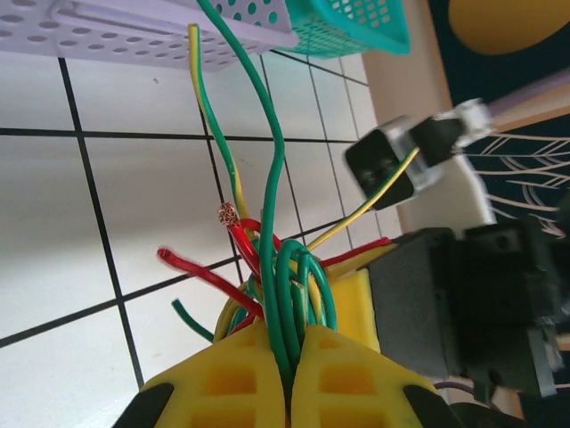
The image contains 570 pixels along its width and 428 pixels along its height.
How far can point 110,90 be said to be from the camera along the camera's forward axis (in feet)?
0.734

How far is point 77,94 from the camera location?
0.680 ft

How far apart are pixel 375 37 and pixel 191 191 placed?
23.1 cm

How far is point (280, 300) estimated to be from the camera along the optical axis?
83mm

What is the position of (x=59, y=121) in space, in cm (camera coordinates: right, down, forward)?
(-12.6, -5.3, 19.6)

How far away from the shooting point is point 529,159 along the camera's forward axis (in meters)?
0.533

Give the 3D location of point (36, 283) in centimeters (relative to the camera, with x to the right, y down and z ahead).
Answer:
(-12.4, 3.4, 17.4)

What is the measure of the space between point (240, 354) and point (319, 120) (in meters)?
0.395

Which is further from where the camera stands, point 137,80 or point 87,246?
point 137,80

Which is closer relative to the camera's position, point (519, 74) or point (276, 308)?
point (276, 308)

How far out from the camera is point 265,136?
345 mm

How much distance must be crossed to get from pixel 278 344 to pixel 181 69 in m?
0.255

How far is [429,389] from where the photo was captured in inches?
2.47

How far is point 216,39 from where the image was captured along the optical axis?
223 mm

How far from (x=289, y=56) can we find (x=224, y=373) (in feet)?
1.317

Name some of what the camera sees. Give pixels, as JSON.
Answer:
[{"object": "cables", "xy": [278, 268]}]

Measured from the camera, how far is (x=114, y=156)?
0.218 m
